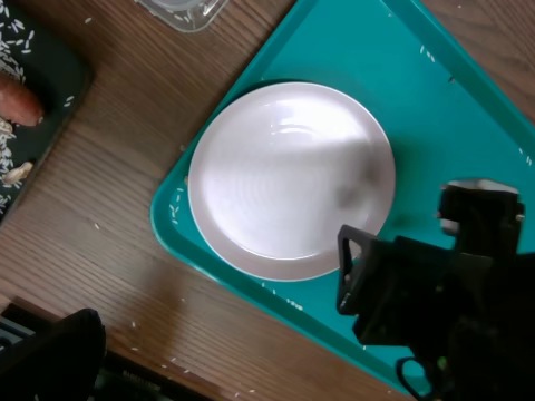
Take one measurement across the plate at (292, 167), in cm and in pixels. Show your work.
Real size ≈ 18.9 cm
Opposite edges: (213, 248), (367, 111)
Size in pixels = √((367 - 213)² + (248 - 111)²) = 206 px
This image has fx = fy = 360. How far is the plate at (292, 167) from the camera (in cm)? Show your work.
Distance = focal length · real size / size in pixels = 360 · 18.9 / 206 = 33.0 cm
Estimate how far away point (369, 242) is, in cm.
25.5
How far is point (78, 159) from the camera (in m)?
0.31
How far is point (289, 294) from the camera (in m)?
0.38
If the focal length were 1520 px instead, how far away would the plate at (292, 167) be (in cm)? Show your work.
Distance = focal length · real size / size in pixels = 1520 · 18.9 / 206 = 139.5 cm
